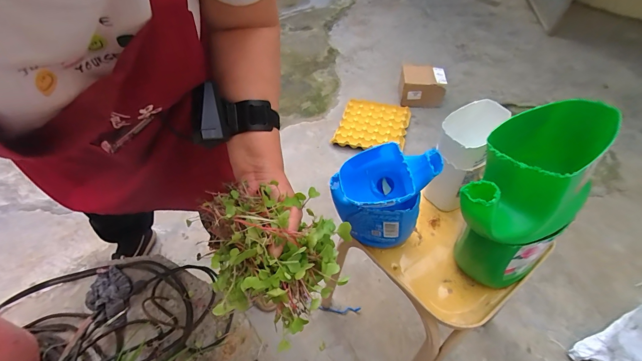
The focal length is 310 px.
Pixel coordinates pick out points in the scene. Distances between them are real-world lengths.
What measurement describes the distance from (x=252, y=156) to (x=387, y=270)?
0.936ft

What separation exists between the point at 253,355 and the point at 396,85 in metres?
1.407

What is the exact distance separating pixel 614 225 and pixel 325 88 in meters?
1.309

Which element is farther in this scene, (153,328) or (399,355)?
(399,355)

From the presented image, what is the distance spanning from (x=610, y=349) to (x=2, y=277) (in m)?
1.797

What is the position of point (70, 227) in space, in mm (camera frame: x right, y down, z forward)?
(-953, 178, 1179)

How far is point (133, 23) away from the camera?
22.0 centimetres

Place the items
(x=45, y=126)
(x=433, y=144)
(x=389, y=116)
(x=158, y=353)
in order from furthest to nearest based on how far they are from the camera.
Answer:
1. (x=389, y=116)
2. (x=433, y=144)
3. (x=158, y=353)
4. (x=45, y=126)

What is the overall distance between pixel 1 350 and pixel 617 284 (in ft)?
4.530

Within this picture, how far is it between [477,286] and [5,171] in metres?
1.927

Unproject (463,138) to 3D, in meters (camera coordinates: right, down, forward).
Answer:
(0.195, -0.057, 0.426)

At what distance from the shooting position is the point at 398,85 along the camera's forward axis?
5.208ft

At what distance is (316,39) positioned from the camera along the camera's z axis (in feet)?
6.815

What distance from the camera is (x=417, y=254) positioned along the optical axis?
0.510 meters

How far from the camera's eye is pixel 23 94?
0.202 m

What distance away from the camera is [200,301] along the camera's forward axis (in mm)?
629

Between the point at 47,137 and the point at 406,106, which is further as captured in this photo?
the point at 406,106

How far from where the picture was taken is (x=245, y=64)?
355 mm

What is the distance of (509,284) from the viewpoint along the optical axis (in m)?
0.461

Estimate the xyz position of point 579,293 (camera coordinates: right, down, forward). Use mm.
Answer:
(736, 320, 881)

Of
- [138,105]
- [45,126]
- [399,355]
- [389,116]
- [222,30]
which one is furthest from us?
[389,116]

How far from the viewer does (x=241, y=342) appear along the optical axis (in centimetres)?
58.0

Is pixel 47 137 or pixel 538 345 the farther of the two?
pixel 538 345
